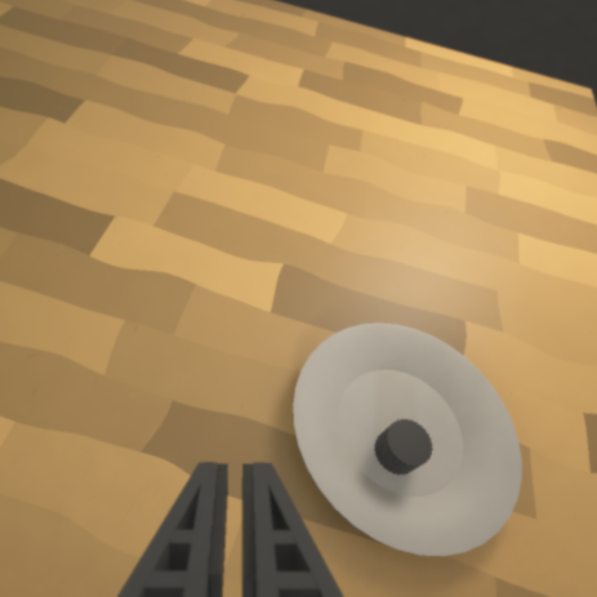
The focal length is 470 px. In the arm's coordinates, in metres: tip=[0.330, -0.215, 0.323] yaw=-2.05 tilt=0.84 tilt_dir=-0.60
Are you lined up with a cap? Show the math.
Cap: at (402, 446)
Spot straight below the gripper: (189, 571)
Error right in the image ~ 0.136 m
Error up in the image ~ 0.072 m
Image right, in the arm's axes = (cos(yaw), sin(yaw)) = (cos(-2.05), sin(-2.05)) = (-0.461, -0.887)
Image up, in the arm's axes = (-sin(yaw), cos(yaw)) = (0.887, -0.461)
Move = error right * image right + error up * image up = 0.136 * (-0.461, -0.887) + 0.072 * (0.887, -0.461) = (0.001, -0.154) m
Goal = tip + move = (0.330, -0.215) + (0.001, -0.154) = (0.331, -0.369) m
Length of the move = sqrt(0.001**2 + (-0.154)**2) = 0.154 m
Lined up (within 0.02 m)? 0.154 >= 0.02, so no
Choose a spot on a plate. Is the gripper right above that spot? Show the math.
Plate: at (430, 393)
Spot straight below the gripper: (189, 571)
Error right in the image ~ 0.180 m
Error up in the image ~ 0.123 m
Image right, in the arm's axes = (cos(yaw), sin(yaw)) = (cos(-2.05), sin(-2.05)) = (-0.461, -0.887)
Image up, in the arm's axes = (-sin(yaw), cos(yaw)) = (0.887, -0.461)
Move = error right * image right + error up * image up = 0.180 * (-0.461, -0.887) + 0.123 * (0.887, -0.461) = (0.026, -0.216) m
Goal = tip + move = (0.330, -0.215) + (0.026, -0.216) = (0.356, -0.431) m
Length of the move = sqrt(0.026**2 + (-0.216)**2) = 0.218 m
Lined up (within 0.02 m)? 0.218 >= 0.02, so no
